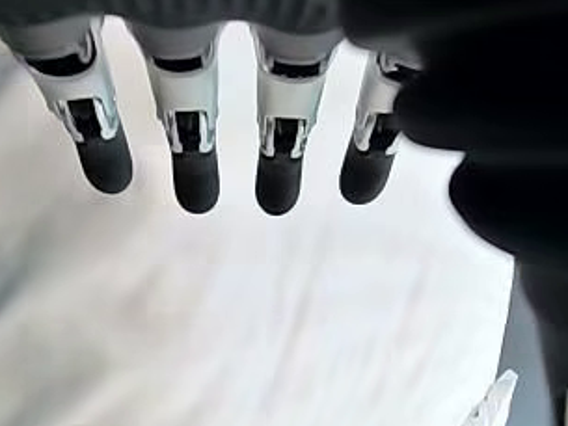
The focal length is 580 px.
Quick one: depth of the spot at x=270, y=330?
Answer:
around 375 mm
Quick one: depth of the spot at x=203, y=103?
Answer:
around 151 mm
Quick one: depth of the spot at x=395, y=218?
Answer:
around 537 mm
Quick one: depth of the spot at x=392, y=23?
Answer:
around 67 mm
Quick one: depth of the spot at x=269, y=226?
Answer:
around 369 mm
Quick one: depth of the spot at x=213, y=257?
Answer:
around 324 mm
